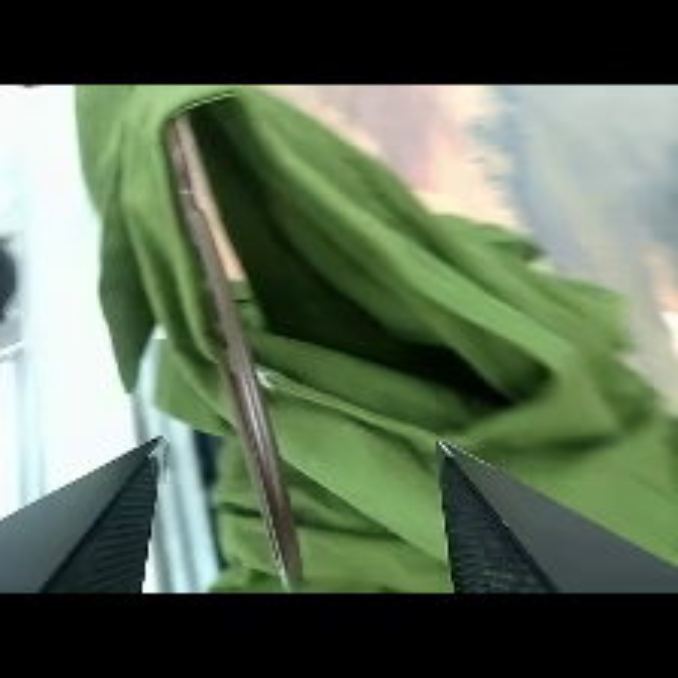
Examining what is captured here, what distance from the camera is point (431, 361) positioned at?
314 millimetres

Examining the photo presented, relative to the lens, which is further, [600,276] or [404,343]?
[600,276]

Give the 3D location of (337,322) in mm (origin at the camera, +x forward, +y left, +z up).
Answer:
(321, -20, 24)

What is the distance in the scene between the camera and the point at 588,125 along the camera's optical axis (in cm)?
53.2

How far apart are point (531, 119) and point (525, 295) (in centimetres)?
34.6

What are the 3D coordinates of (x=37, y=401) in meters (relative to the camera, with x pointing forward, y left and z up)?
(0.580, 0.214, -0.022)

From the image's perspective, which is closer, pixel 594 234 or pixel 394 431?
pixel 394 431

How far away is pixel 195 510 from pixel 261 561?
111mm

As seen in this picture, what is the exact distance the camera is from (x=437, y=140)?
1.895 feet

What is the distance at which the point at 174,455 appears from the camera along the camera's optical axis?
50.7 centimetres

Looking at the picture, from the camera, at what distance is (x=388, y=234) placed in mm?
254

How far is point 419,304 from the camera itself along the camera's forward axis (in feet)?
0.87

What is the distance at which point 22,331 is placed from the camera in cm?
62.8

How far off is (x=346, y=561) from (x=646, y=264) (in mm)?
281

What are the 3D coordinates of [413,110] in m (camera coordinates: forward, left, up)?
(0.607, -0.104, 0.231)

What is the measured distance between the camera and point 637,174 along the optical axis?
49.6 cm

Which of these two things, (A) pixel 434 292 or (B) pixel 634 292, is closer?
(A) pixel 434 292

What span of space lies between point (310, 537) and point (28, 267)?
17.42 inches

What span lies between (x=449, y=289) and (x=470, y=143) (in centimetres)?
35.4

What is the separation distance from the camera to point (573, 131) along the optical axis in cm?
53.3

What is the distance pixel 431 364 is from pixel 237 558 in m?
0.18
